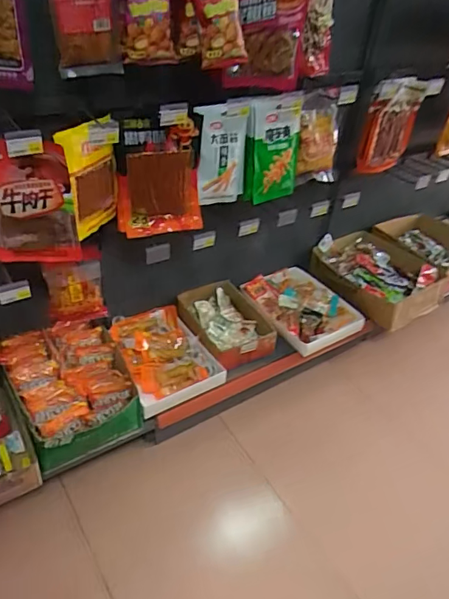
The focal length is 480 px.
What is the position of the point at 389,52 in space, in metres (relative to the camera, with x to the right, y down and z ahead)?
(0.512, -0.765, 1.487)

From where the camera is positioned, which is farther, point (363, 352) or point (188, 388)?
point (363, 352)

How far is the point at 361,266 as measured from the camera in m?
1.784

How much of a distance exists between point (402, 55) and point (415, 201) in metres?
0.527

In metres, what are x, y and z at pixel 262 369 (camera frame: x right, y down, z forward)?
(0.116, 0.214, 1.458)

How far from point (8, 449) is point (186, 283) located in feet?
2.189

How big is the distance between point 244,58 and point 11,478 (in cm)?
104.6

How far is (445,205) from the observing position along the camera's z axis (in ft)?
6.603

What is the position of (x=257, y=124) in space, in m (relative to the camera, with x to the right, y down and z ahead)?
(0.079, -0.415, 1.137)

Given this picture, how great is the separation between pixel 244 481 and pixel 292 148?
963mm

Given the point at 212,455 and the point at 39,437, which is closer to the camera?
the point at 39,437

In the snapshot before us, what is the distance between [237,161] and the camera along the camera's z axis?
1.170 metres

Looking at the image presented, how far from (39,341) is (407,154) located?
4.645ft

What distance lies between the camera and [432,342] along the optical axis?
1.878m

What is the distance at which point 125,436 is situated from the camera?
1254mm

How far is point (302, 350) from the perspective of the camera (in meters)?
1.511

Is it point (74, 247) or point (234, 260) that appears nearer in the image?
point (74, 247)

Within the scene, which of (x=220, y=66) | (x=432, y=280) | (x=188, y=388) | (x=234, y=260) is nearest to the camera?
(x=220, y=66)

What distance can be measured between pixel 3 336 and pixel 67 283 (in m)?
0.268

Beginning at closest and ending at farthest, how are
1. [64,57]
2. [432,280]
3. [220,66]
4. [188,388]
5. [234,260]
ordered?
[64,57] → [220,66] → [188,388] → [234,260] → [432,280]

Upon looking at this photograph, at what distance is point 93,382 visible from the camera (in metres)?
1.202

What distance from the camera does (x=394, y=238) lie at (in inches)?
76.74

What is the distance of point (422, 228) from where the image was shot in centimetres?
205.8
